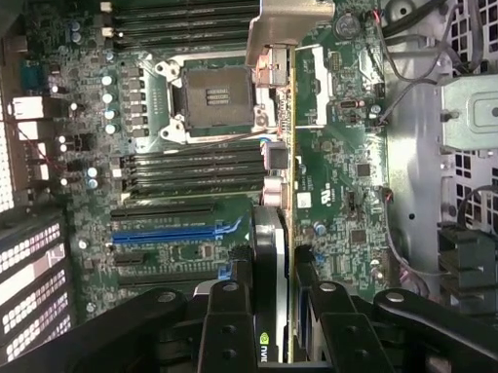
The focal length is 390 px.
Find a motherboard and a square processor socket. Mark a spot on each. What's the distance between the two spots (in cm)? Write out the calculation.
Motherboard: pixel (163, 120), depth ≈ 33.0 cm
Square processor socket: pixel (219, 94), depth ≈ 32.7 cm
Offset in the image plane ≈ 5.3 cm
Depth offset = 33.0 − 32.7 = 0.3 cm
Straight-line distance = √(offset in the image plane² + depth offset²) = √(5.3² + 0.3²) = 5.3 cm
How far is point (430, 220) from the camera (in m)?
0.35
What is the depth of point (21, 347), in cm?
26.4
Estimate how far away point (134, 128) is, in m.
0.33
